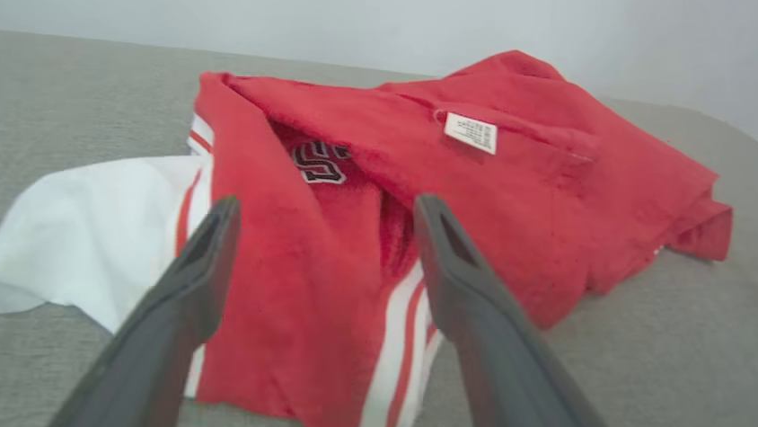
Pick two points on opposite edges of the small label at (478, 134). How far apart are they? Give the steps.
True size ≈ 2.8 cm
Endpoints: (446, 124), (496, 140)
Apparent size = √((496 − 446)² + (140 − 124)²) = 52 px
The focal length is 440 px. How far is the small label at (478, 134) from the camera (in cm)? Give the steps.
Distance from the camera = focal length × true size ÷ apparent size = 440 × 2.8 ÷ 52 = 23.7 cm
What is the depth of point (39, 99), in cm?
28.4
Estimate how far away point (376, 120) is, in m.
0.235
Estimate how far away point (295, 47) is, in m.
0.597
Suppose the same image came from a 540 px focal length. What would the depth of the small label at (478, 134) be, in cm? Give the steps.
Distance from the camera = focal length × true size ÷ apparent size = 540 × 2.8 ÷ 52 = 29.1 cm
